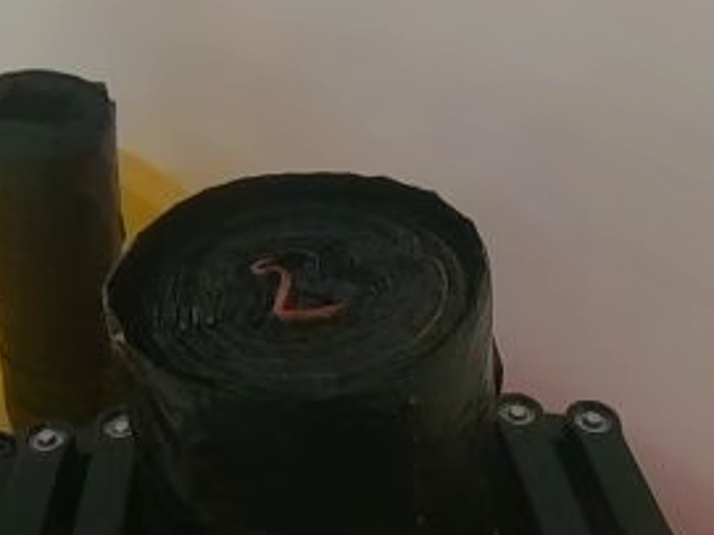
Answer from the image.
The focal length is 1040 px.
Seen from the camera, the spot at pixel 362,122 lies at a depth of 14.3 inches.
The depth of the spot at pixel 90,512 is 5.3 inches.
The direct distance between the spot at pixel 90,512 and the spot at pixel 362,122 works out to 9.6 inches.
